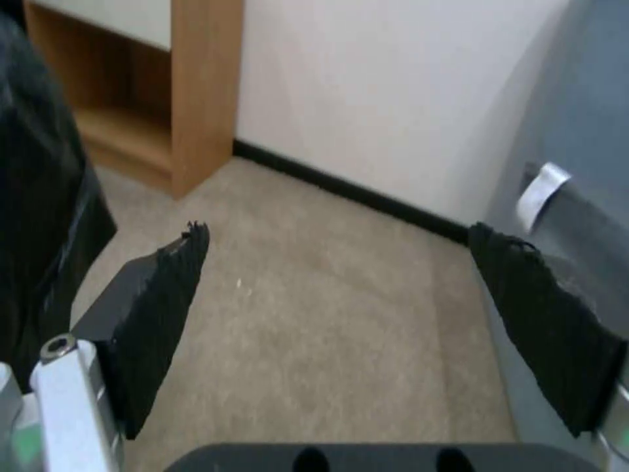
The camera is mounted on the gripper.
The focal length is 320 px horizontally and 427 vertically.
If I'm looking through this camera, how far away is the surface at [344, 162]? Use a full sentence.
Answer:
The camera sees the surface at [344, 162] at a depth of 101.4 cm.
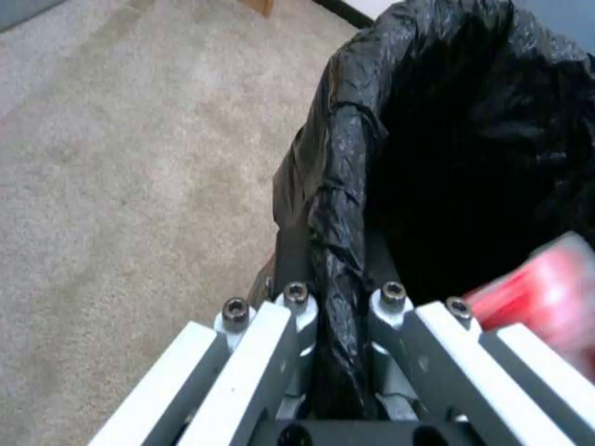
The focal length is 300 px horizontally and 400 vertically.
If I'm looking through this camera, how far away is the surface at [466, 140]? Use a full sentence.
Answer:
The camera sees the surface at [466, 140] at a depth of 18.2 cm.
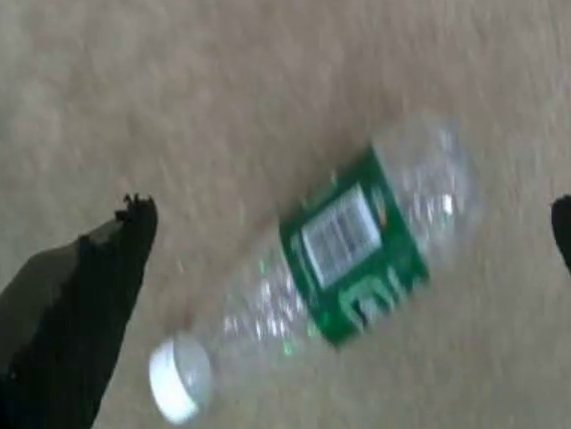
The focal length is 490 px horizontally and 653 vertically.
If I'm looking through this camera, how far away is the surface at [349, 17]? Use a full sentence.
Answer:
The camera sees the surface at [349, 17] at a depth of 26.5 cm.
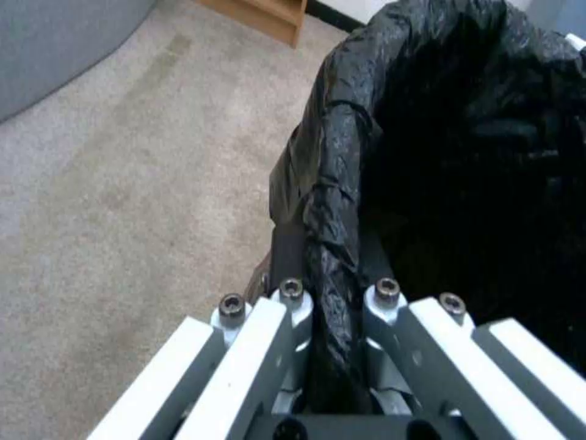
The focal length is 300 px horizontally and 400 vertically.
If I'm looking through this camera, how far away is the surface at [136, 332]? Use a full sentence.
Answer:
The camera sees the surface at [136, 332] at a depth of 35.4 cm.
